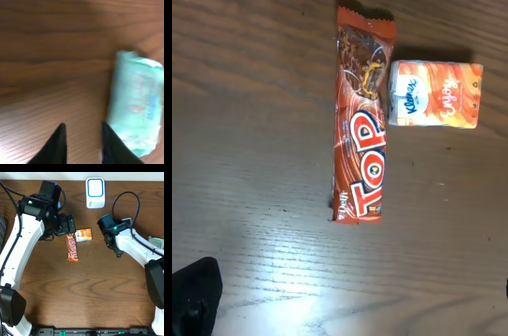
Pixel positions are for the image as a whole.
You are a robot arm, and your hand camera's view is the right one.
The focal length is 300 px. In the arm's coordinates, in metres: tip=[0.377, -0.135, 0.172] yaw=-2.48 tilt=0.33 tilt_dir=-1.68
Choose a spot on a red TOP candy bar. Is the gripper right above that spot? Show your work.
Red TOP candy bar: at (361, 141)
Where the gripper would land: (313, 162)
Error right in the picture ≈ 0.037 m
Error up in the picture ≈ 0.022 m
Picture right, in the arm's axes = (cos(yaw), sin(yaw)) = (cos(-2.48), sin(-2.48)) = (-0.789, -0.614)
Picture up, in the arm's axes = (-sin(yaw), cos(yaw)) = (0.614, -0.789)
Move = error right × picture right + error up × picture up = 0.037 × (-0.789, -0.614) + 0.022 × (0.614, -0.789) = (-0.016, -0.040) m
New position = tip + move = (0.377, -0.135) + (-0.016, -0.040) = (0.361, -0.175) m
Length of the move = √((-0.016)² + (-0.040)²) = 0.043 m
Lined up (within 0.02 m)? 0.043 ≥ 0.02, so no
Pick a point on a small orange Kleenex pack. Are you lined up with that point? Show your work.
Small orange Kleenex pack: at (435, 94)
Where the gripper would land: (313, 162)
Error right in the picture ≈ 0.096 m
Error up in the picture ≈ 0.060 m
Picture right, in the arm's axes = (cos(yaw), sin(yaw)) = (cos(-2.48), sin(-2.48)) = (-0.789, -0.614)
Picture up, in the arm's axes = (-sin(yaw), cos(yaw)) = (0.614, -0.789)
Move = error right × picture right + error up × picture up = 0.096 × (-0.789, -0.614) + 0.060 × (0.614, -0.789) = (-0.039, -0.106) m
New position = tip + move = (0.377, -0.135) + (-0.039, -0.106) = (0.338, -0.241) m
Length of the move = √((-0.039)² + (-0.106)²) = 0.113 m
Lined up (within 0.02 m)? 0.113 ≥ 0.02, so no
